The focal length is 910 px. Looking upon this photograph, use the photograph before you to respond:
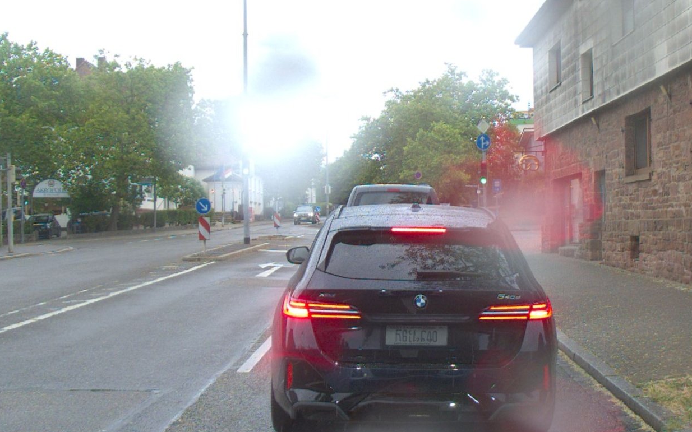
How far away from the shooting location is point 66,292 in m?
16.1

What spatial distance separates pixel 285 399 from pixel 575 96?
18151 mm

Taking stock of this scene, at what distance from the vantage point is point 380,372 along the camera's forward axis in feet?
17.2

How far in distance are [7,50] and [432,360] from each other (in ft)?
188

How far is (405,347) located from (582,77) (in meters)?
17.3

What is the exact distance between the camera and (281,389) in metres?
5.31

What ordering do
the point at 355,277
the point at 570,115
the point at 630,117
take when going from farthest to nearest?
the point at 570,115 > the point at 630,117 > the point at 355,277

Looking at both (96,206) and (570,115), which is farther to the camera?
(96,206)

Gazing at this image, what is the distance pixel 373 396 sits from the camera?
17.2 ft

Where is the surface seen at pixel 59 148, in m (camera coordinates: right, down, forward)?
(-17.06, -3.85, 55.71)

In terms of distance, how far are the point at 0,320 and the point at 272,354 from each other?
8075mm

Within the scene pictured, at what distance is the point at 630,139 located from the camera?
1866 cm

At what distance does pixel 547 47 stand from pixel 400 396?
21374mm

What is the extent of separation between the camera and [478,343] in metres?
5.23

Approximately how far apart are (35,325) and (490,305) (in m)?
7.92

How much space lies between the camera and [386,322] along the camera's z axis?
507 cm

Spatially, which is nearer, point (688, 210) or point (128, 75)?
point (688, 210)

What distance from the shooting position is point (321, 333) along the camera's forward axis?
533 centimetres

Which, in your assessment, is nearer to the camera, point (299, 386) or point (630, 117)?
point (299, 386)

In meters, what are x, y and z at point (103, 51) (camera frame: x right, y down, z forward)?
(-14.92, -9.68, 57.31)

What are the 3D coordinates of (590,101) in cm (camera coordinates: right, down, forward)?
(568, -253, 2065)

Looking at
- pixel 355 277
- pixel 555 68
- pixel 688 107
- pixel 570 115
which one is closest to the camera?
pixel 355 277

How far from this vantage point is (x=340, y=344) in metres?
5.32
